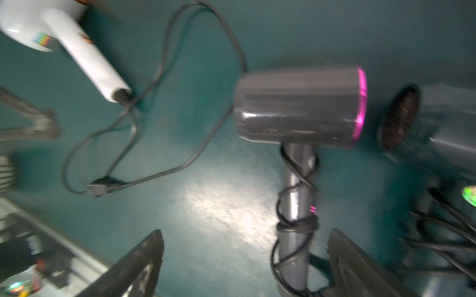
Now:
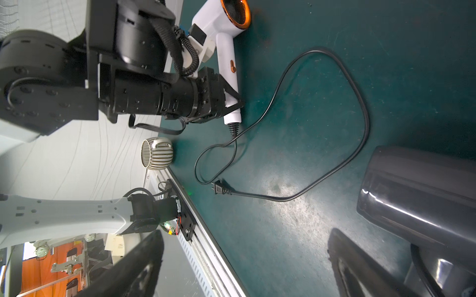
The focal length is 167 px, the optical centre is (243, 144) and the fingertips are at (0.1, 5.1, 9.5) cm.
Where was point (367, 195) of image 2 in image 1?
[241, 115]
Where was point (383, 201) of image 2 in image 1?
[254, 114]
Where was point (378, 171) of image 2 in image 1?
[245, 92]
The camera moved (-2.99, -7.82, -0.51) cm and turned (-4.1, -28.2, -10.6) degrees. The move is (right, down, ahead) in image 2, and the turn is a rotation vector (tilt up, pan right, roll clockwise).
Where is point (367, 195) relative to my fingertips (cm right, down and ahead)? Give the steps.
Same point in image 1: (241, 115)
Lens distortion: small
With the camera's turn undone = (241, 115) rotated by (4.1, 28.2, 10.6) degrees = (338, 106)
Shift in y = 106 - 195 = -89 px
Pixels from centre = 106 - 144 = -38 px
Depth = (focal length * move down - pixels from centre * move ahead) / shift = (167 * (-7.82) - (-38) * (-0.51)) / (-89) = (-1305.94 - 19.38) / (-89) = -1325.32 / (-89) = 14.9 cm
Right of the camera ≈ 11.0 cm
Down from the camera ≈ 4.3 cm
From the fingertips = (right, down, depth) - fingertips = (11.0, 4.3, 14.9) - (0.1, 5.1, 9.5) = (10.9, -0.8, 5.4) cm
Would the fingertips close on that exact spot? no
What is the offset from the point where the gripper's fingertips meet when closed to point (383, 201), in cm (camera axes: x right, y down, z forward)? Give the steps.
Same point in image 1: (254, 114)
Lens distortion: small
With the camera's turn undone = (254, 114) rotated by (4.1, 28.2, 10.6) degrees = (356, 106)
Shift in y = 106 - 201 = -95 px
Pixels from centre = 106 - 144 = -38 px
Depth = (focal length * move down - pixels from centre * move ahead) / shift = (167 * (-7.82) - (-38) * (-0.51)) / (-95) = (-1305.94 - 19.38) / (-95) = -1325.32 / (-95) = 14.0 cm
Right of the camera ≈ 11.7 cm
Down from the camera ≈ 4.4 cm
From the fingertips = (right, down, depth) - fingertips = (11.7, 4.4, 14.0) - (0.1, 5.1, 9.5) = (11.6, -0.7, 4.5) cm
Would the fingertips close on that exact spot? no
